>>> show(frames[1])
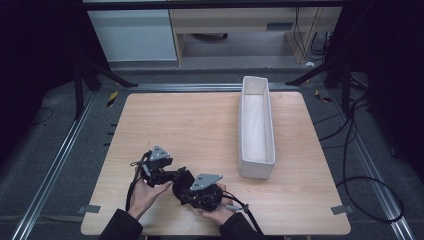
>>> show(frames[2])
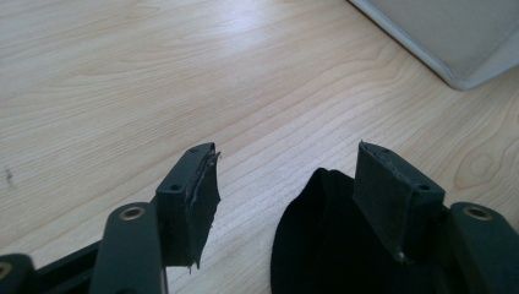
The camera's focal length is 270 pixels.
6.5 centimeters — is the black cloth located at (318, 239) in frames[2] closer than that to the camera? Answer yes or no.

no

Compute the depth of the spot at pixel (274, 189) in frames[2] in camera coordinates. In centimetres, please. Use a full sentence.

The estimated depth of the spot at pixel (274, 189) in frames[2] from the camera is 17.4 centimeters.

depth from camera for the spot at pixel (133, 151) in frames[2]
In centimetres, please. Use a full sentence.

The distance between the lens and the spot at pixel (133, 151) in frames[2] is 18.4 centimeters.

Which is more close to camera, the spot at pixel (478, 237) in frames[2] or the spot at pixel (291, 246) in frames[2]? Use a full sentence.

Out of the spot at pixel (478, 237) in frames[2] and the spot at pixel (291, 246) in frames[2], closest to the camera is the spot at pixel (478, 237) in frames[2].

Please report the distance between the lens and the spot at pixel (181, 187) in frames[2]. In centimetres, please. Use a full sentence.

The spot at pixel (181, 187) in frames[2] appears at a camera distance of 7.3 centimeters.

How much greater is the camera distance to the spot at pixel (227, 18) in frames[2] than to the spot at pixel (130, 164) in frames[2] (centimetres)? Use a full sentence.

Measured from the camera, the spot at pixel (227, 18) in frames[2] sits behind the spot at pixel (130, 164) in frames[2] by 8.1 centimeters.

